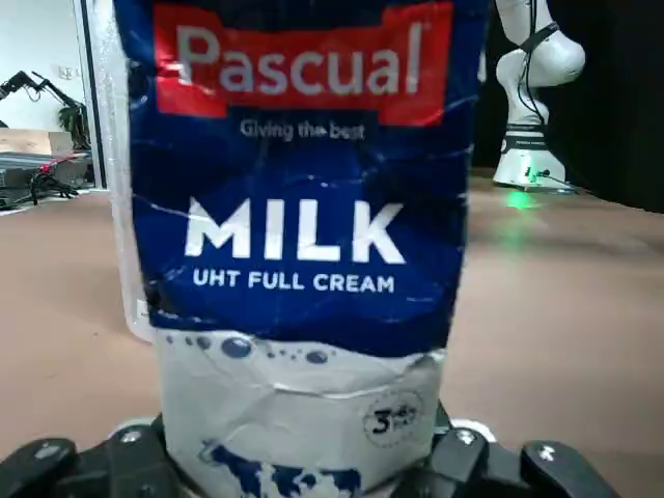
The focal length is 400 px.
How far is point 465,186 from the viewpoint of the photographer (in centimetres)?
7.3

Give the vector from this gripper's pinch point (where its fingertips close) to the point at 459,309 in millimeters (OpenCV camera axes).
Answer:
(122, -1, 209)

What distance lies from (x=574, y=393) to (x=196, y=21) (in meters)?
0.28

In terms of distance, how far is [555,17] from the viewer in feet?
3.48

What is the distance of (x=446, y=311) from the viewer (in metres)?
0.08

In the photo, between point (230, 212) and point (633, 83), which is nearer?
point (230, 212)

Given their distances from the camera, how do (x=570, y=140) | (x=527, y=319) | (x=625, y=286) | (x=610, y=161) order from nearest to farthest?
(x=527, y=319) < (x=625, y=286) < (x=610, y=161) < (x=570, y=140)

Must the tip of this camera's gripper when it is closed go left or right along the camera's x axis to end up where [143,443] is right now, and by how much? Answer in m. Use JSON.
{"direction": "left", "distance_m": 0.040}

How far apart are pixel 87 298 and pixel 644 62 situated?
1.25 metres

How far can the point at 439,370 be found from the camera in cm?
8.2

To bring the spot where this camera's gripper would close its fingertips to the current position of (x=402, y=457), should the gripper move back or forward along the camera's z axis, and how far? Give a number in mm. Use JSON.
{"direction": "back", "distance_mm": 72}

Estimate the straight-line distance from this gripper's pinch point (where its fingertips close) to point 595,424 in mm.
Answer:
176

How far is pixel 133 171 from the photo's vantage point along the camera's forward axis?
0.07 m

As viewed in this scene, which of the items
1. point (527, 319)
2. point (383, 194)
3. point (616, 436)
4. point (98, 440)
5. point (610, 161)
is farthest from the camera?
point (610, 161)

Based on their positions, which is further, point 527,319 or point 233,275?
point 527,319

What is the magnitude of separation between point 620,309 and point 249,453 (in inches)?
16.31

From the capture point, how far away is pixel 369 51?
6.8cm

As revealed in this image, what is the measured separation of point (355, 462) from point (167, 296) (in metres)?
0.05

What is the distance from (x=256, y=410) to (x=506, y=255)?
0.51 m

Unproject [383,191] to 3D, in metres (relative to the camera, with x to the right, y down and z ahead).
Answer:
(0.009, -0.012, 0.073)

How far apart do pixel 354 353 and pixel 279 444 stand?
2.5cm

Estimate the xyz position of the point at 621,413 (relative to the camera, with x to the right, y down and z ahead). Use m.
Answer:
(0.170, 0.094, 0.236)

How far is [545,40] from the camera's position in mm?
1057

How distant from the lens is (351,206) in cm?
7.4

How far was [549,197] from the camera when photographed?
40.64 inches

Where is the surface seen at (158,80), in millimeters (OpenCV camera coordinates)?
(-31, -30, 70)

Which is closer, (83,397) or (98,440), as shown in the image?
(98,440)
